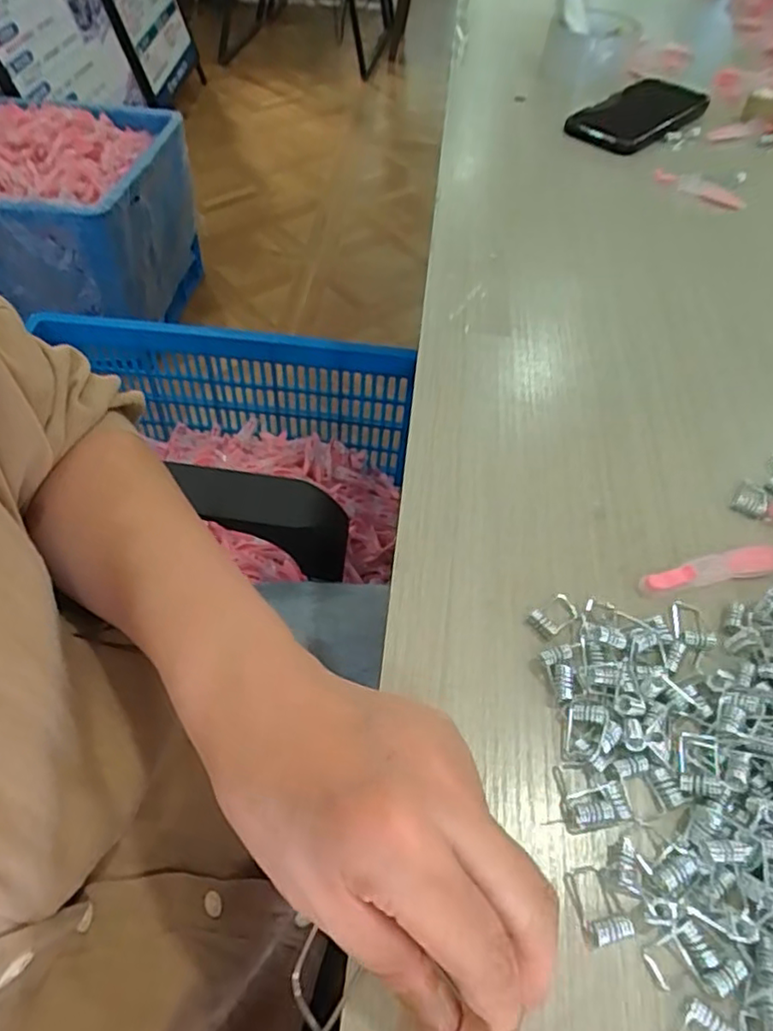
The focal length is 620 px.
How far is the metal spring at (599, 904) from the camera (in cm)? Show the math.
Edges: (584, 866), (613, 945)
Real span ≈ 3.0 cm
Span in pixels = sqrt((613 - 584)^2 + (945 - 866)^2) = 84 px
Depth = focal length * real span / span in pixels = 620 * 3.0 / 84 = 22.1 cm
